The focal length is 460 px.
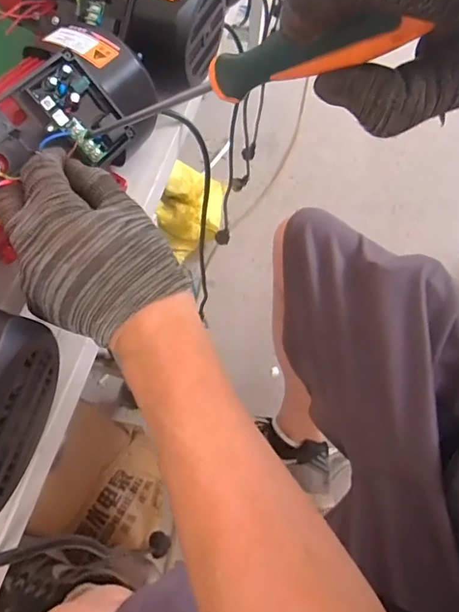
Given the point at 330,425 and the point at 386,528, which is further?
the point at 330,425

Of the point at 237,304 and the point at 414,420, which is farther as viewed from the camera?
the point at 237,304

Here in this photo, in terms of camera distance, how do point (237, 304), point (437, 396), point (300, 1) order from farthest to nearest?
1. point (237, 304)
2. point (437, 396)
3. point (300, 1)

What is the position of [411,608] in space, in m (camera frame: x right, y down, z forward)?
(0.122, 0.200, 0.405)

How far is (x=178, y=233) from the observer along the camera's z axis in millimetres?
1170

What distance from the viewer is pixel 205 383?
27.5 cm

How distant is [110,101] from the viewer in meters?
0.329

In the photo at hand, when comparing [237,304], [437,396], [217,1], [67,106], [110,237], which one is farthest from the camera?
[237,304]

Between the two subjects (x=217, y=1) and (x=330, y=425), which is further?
(x=330, y=425)

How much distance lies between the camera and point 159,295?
0.276 metres

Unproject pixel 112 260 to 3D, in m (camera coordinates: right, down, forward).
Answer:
(-0.069, -0.029, 0.262)

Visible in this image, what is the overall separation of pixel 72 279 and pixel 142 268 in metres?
0.041

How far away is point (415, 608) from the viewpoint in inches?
15.95

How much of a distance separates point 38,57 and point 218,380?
0.293m

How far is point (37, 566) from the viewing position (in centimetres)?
78.0

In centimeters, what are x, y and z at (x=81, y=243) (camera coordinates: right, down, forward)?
(-8.6, -3.8, 25.4)

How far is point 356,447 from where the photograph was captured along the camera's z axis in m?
0.535

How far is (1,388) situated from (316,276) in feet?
1.508

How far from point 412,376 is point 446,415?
42 millimetres

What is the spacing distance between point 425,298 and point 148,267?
1.251ft

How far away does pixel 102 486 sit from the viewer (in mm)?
824

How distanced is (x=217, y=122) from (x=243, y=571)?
1192 millimetres

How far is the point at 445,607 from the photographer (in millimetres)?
406
